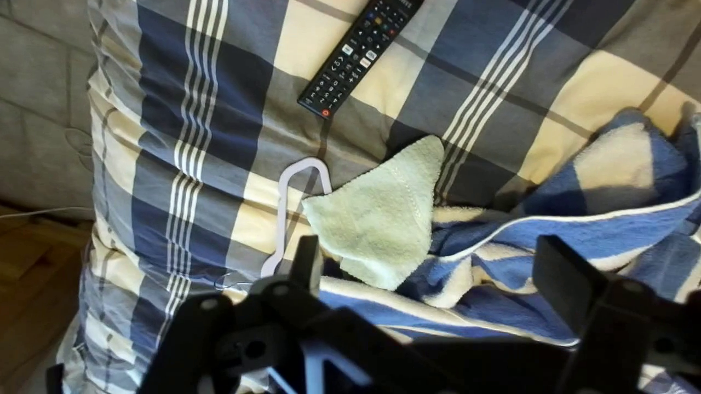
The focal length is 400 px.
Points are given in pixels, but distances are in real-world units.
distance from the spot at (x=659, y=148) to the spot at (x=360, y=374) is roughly 17 in
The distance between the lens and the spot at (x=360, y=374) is 3 in.
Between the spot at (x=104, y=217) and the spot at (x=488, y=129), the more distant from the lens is the spot at (x=104, y=217).
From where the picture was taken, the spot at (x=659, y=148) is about 15 in away.
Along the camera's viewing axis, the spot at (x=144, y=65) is 19 in out.
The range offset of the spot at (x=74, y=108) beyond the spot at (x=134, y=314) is 22 in.
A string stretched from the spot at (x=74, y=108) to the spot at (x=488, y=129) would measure 57 in.
